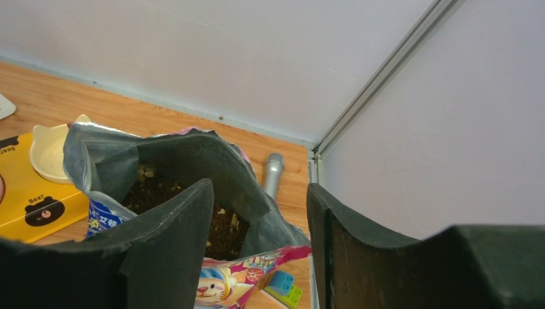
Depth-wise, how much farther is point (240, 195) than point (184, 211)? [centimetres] 25.3 centimeters
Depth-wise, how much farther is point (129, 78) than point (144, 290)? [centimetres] 59.9 centimeters
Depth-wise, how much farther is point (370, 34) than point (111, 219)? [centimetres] 30.8 centimeters
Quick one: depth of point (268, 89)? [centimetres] 67.7 centimeters
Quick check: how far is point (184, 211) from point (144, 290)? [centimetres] 3.6 centimeters
